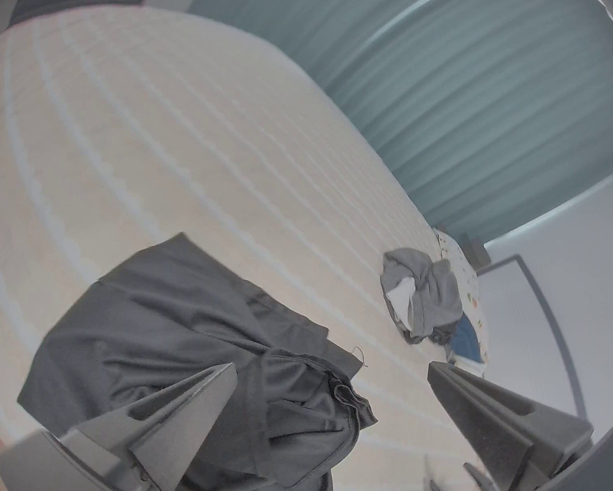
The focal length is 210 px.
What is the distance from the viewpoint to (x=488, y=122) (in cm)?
94.7

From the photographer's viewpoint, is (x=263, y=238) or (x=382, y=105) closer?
(x=263, y=238)

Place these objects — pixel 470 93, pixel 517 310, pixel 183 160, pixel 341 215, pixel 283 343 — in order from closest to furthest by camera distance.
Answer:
1. pixel 283 343
2. pixel 183 160
3. pixel 341 215
4. pixel 517 310
5. pixel 470 93

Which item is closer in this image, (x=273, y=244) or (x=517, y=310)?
(x=273, y=244)

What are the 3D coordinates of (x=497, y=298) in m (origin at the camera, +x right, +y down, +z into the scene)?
(1.116, 0.292, 0.905)

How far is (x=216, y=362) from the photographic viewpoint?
0.502ft

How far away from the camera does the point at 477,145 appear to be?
3.464ft

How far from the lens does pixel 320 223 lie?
0.386 metres

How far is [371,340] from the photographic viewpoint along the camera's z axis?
0.324m

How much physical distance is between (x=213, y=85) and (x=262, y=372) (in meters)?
0.529

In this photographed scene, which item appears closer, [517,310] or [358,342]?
[358,342]

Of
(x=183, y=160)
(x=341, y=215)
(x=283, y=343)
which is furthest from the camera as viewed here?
(x=341, y=215)

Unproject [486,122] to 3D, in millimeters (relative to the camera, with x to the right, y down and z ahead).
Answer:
(1123, -838, 953)

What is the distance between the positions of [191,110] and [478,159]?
161.0 centimetres

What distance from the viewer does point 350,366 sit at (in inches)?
9.73

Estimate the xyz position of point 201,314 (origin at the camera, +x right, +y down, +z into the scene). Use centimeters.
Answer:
(-9.0, 5.6, 16.2)

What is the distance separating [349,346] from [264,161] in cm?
33.9

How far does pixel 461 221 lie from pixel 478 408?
1.777 m

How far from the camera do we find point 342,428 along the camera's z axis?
0.175m

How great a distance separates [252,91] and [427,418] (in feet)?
2.911

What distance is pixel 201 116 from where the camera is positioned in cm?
31.1

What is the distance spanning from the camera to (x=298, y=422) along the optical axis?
0.158 m

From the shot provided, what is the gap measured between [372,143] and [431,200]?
0.610m
